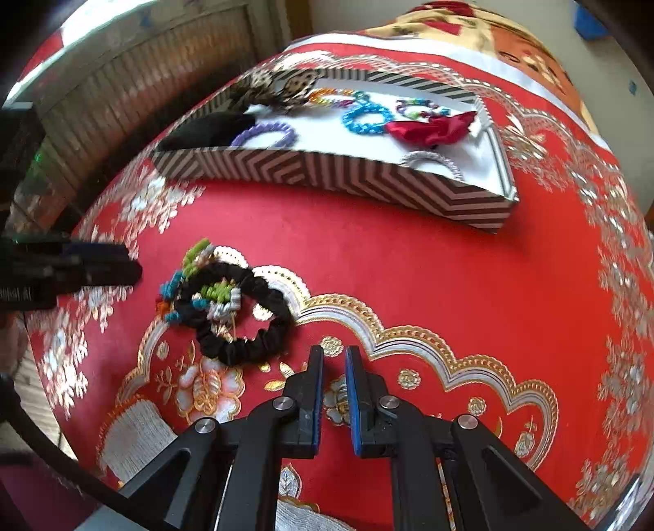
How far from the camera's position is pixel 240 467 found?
49 mm

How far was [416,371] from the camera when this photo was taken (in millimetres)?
122

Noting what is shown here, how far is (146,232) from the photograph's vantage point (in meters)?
0.185

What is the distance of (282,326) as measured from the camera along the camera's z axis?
0.133m

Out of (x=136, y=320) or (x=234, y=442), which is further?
(x=136, y=320)

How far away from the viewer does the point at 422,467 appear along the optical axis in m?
0.049

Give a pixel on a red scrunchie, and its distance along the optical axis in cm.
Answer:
(429, 127), 17.5 cm

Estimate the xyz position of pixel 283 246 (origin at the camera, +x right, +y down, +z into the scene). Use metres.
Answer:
(-0.030, -0.028, 0.161)

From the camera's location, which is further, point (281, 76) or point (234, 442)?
point (281, 76)

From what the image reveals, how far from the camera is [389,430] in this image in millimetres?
68

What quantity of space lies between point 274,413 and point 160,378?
110 mm

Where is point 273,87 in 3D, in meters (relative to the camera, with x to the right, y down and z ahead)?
(-0.075, -0.275, 0.254)

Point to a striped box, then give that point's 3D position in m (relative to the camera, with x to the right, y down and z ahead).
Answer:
(327,172), at (-0.001, -0.080, 0.158)

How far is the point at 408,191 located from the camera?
150mm

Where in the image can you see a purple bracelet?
(266, 133)

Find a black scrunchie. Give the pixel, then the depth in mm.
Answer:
(241,315), 143 mm

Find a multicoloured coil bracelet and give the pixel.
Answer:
(170,287)

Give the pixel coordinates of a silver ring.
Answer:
(435, 156)

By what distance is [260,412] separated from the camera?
0.072m

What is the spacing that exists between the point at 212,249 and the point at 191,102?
53.4 centimetres

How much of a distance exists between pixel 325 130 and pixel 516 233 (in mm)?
200

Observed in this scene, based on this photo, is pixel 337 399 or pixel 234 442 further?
pixel 337 399

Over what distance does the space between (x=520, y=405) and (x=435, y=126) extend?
8.97 inches
